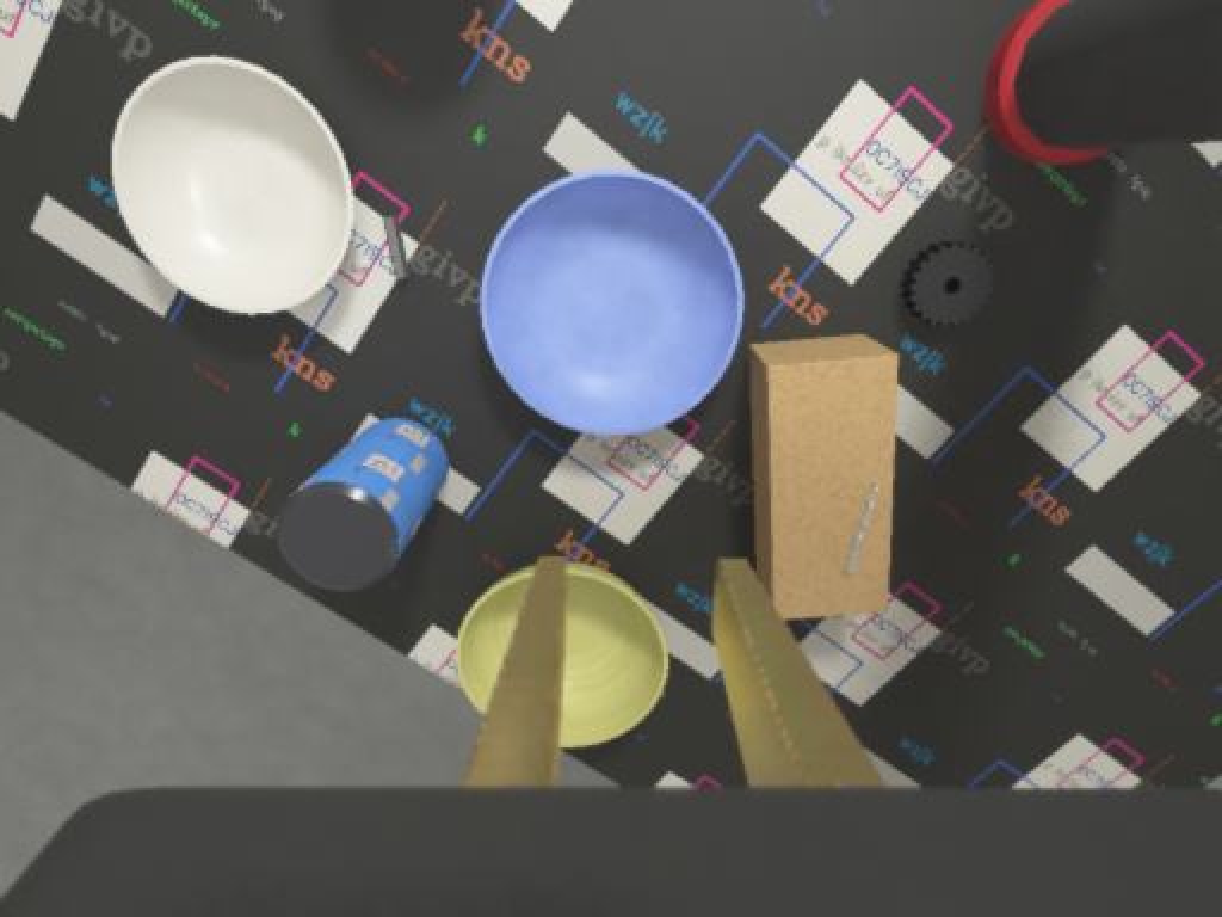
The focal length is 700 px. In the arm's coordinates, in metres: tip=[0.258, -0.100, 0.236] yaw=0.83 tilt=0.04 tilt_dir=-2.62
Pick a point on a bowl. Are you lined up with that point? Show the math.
Bowl: at (612, 302)
Spot straight below the gripper: (631, 320)
Error right in the image ≈ -0.012 m
Error up in the image ≈ 0.010 m
Image right, in the arm's axes = (cos(yaw), sin(yaw)) = (cos(0.83), sin(0.83)) = (0.675, 0.738)
Image up, in the arm's axes = (-sin(yaw), cos(yaw)) = (-0.738, 0.675)
Move = error right × image right + error up × image up = -0.012 × (0.675, 0.738) + 0.010 × (-0.738, 0.675) = (-0.015, -0.002) m
Target = tip + move = (0.258, -0.100) + (-0.015, -0.002) = (0.243, -0.102) m
Distance to move = √((-0.015)² + (-0.002)²) = 0.015 m
Lined up (within 0.02 m)? 0.015 < 0.02, so yes
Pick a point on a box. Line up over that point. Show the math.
Box: at (822, 471)
Spot straight below the gripper: (631, 320)
Error right in the image ≈ 0.115 m
Error up in the image ≈ -0.077 m
Image right, in the arm's axes = (cos(yaw), sin(yaw)) = (cos(0.83), sin(0.83)) = (0.675, 0.738)
Image up, in the arm's axes = (-sin(yaw), cos(yaw)) = (-0.738, 0.675)
Move = error right × image right + error up × image up = 0.115 × (0.675, 0.738) + (-0.077) × (-0.738, 0.675) = (0.134, 0.033) m
Target = tip + move = (0.258, -0.100) + (0.134, 0.033) = (0.392, -0.067) m
Distance to move = √(0.134² + 0.033²) = 0.138 m
Lined up already (within 0.02 m)? 0.138 ≥ 0.02, so no
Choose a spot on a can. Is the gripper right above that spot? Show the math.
Can: at (363, 505)
Spot straight below the gripper: (631, 320)
Error right in the image ≈ -0.139 m
Error up in the image ≈ -0.081 m
Image right, in the arm's axes = (cos(yaw), sin(yaw)) = (cos(0.83), sin(0.83)) = (0.675, 0.738)
Image up, in the arm's axes = (-sin(yaw), cos(yaw)) = (-0.738, 0.675)
Move = error right × image right + error up × image up = -0.139 × (0.675, 0.738) + (-0.081) × (-0.738, 0.675) = (-0.034, -0.157) m
Target = tip + move = (0.258, -0.100) + (-0.034, -0.157) = (0.224, -0.257) m
Distance to move = √((-0.034)² + (-0.157)²) = 0.161 m
Lined up (within 0.02 m)? 0.161 ≥ 0.02, so no
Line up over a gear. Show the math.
Gear: at (958, 275)
Spot straight below the gripper: (631, 320)
Error right in the image ≈ 0.196 m
Error up in the image ≈ 0.033 m
Image right, in the arm's axes = (cos(yaw), sin(yaw)) = (cos(0.83), sin(0.83)) = (0.675, 0.738)
Image up, in the arm's axes = (-sin(yaw), cos(yaw)) = (-0.738, 0.675)
Move = error right × image right + error up × image up = 0.196 × (0.675, 0.738) + 0.033 × (-0.738, 0.675) = (0.108, 0.167) m
Target = tip + move = (0.258, -0.100) + (0.108, 0.167) = (0.366, 0.067) m
Distance to move = √(0.108² + 0.167²) = 0.199 m
Lined up already (within 0.02 m)? 0.199 ≥ 0.02, so no
